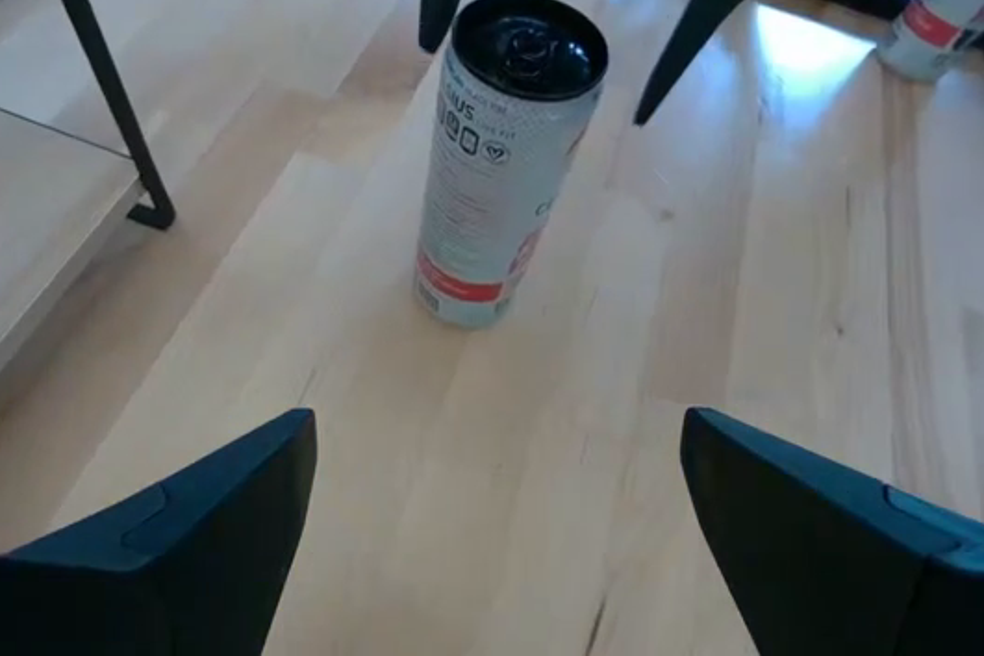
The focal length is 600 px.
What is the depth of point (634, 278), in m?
0.355
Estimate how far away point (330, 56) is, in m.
0.412
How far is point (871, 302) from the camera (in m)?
0.369
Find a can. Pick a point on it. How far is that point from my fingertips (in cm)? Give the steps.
Where the fingertips would meet: pixel (492, 433), depth ≈ 11.0 cm
Can: pixel (525, 69), depth ≈ 20.1 cm
Ahead = object depth − fingertip depth = 20.1 − 11.0 = 9.1 cm
Right of the fingertips ≈ 2.0 cm
Down from the fingertips ≈ -10.6 cm
Distance = √(ahead² + right² + down²) = √(9.1² + 2.0² + (-10.6)²) = 14.1 cm
